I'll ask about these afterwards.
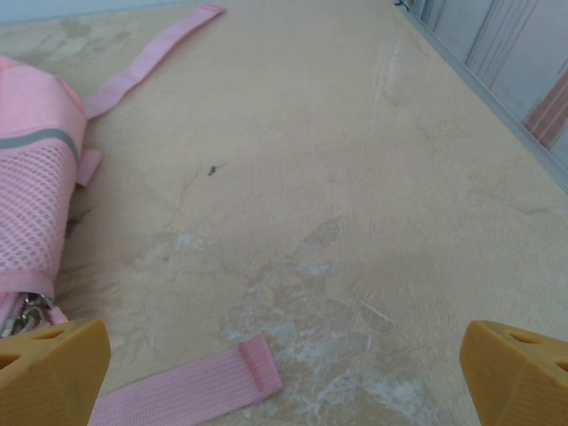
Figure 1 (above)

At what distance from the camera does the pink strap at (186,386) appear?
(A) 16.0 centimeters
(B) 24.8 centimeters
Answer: A
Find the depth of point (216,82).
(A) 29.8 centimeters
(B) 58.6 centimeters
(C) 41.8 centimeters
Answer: A
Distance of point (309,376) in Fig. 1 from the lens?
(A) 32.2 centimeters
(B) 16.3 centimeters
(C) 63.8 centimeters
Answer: B
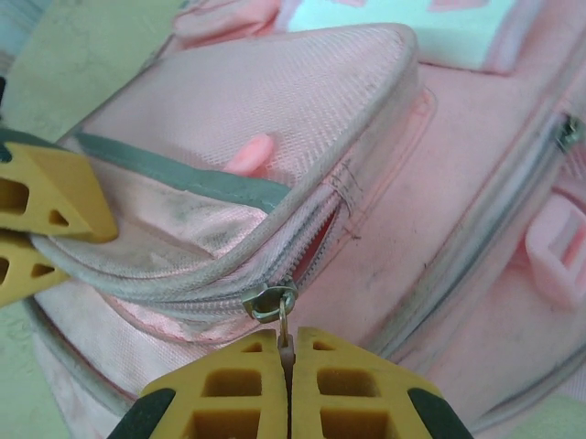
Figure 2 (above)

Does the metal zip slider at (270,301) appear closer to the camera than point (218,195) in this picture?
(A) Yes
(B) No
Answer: A
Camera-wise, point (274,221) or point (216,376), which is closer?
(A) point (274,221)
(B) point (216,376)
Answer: B
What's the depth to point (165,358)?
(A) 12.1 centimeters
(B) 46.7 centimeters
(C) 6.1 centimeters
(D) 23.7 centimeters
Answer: A
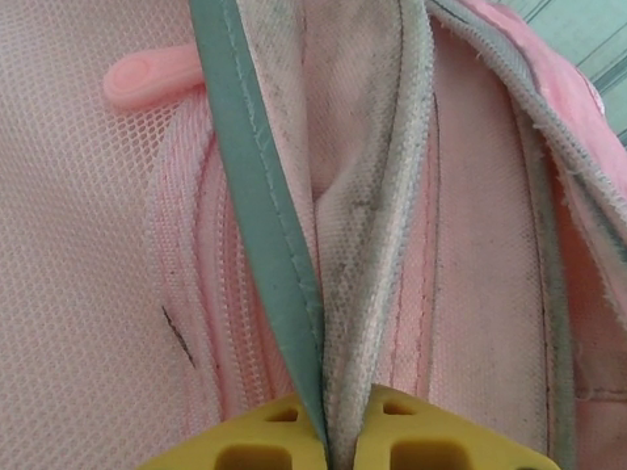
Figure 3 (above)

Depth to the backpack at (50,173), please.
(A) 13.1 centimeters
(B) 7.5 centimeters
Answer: A
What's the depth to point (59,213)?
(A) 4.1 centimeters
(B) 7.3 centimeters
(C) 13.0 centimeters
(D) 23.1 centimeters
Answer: C
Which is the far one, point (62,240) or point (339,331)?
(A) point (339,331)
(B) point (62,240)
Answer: B
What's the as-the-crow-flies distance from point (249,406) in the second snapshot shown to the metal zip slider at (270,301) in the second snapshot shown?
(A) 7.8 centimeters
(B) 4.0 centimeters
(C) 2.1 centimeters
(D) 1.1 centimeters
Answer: B
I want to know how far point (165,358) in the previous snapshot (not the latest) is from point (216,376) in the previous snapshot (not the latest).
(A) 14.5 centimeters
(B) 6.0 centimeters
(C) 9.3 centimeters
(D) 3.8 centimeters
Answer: B
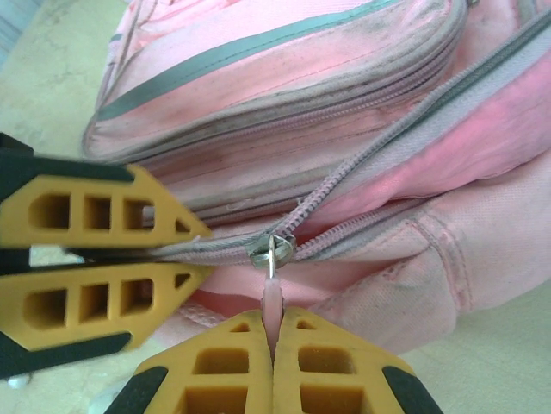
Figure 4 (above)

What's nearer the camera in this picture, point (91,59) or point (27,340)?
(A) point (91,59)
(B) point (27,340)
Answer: B
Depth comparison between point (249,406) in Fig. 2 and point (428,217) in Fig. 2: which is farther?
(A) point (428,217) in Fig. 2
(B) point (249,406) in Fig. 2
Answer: A
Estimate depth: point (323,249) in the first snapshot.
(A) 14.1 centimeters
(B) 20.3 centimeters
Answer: B
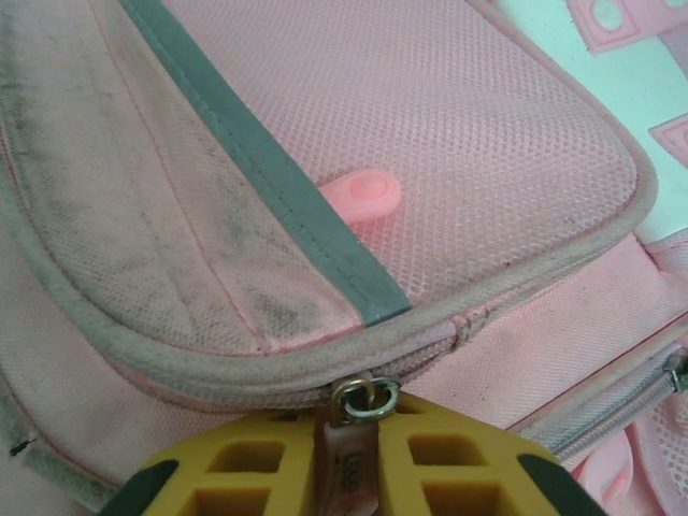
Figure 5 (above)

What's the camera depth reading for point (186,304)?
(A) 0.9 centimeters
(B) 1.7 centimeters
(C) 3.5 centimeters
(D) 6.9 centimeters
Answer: D
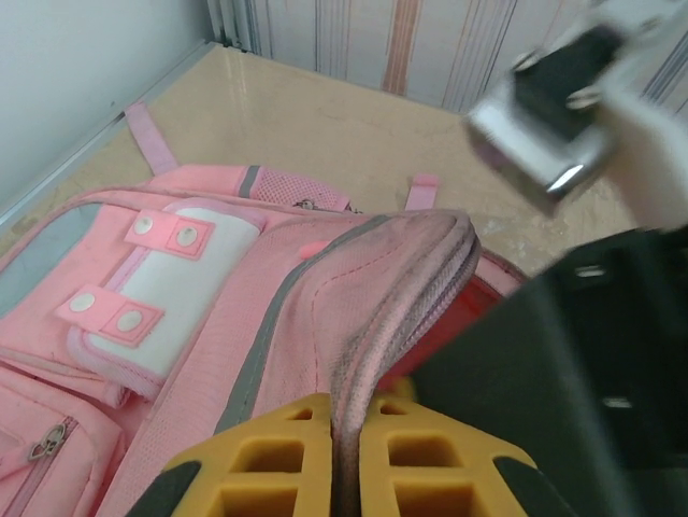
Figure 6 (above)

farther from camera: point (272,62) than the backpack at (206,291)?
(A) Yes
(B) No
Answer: A
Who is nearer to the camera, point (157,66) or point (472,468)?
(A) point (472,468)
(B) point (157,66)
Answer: A
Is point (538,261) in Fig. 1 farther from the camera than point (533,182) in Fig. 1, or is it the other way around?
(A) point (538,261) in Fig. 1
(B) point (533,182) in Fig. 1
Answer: B
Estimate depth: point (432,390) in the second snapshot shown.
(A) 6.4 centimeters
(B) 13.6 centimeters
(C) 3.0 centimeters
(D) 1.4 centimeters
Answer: A
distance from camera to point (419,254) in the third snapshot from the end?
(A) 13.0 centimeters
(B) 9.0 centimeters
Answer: A
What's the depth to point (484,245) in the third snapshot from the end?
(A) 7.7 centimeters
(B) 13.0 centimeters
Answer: B
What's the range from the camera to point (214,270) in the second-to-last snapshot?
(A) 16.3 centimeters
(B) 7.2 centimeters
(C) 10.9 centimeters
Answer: B
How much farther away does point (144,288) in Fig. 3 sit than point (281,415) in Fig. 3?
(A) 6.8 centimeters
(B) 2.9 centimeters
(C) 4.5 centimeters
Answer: C
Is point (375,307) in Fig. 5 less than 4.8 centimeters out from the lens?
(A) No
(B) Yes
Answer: A
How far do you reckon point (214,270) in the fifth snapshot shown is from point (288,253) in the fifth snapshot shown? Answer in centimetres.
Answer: 1.3 centimeters.
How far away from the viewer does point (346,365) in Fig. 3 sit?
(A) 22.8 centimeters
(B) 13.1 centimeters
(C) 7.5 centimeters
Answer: C
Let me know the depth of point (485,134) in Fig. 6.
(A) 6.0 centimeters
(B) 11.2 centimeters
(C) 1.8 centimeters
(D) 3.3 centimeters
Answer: B
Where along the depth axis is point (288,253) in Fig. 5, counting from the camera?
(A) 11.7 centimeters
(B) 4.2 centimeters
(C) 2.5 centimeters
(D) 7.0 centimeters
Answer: D
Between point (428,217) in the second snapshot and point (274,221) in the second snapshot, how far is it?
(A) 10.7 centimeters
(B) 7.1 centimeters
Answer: B
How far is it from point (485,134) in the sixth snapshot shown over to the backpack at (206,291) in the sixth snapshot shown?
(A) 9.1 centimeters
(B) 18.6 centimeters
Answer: B
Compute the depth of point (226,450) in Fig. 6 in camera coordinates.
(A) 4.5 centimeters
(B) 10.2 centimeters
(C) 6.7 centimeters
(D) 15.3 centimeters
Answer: C
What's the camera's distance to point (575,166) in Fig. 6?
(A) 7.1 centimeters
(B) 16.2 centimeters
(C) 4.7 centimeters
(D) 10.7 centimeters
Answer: D
